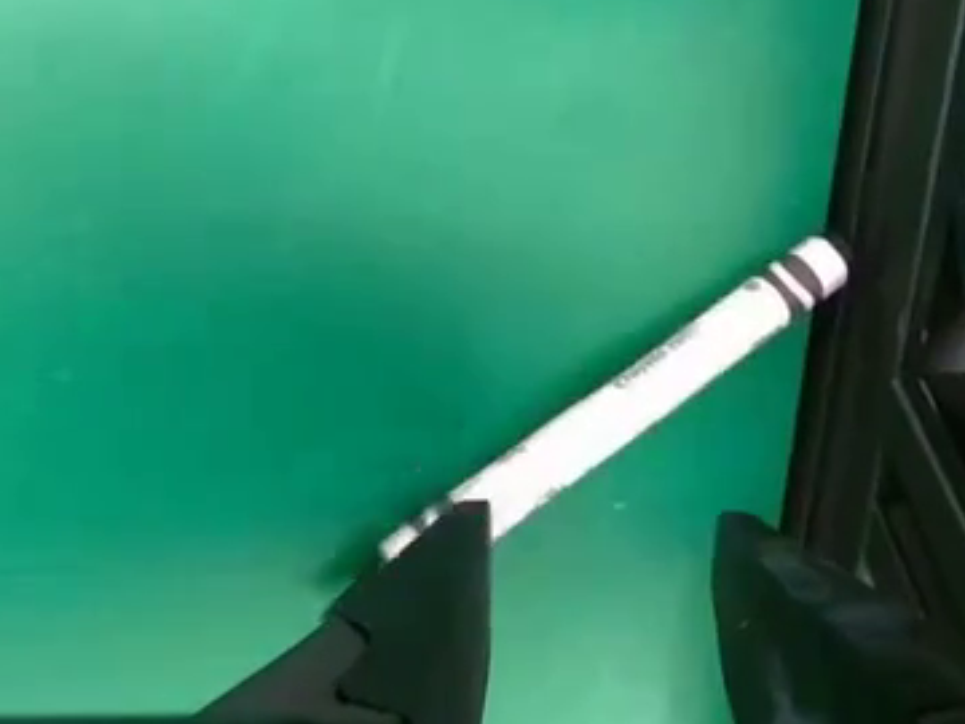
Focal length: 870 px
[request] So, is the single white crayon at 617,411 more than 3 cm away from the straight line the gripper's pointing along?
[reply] No.
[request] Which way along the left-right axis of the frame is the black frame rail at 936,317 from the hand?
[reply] Right.
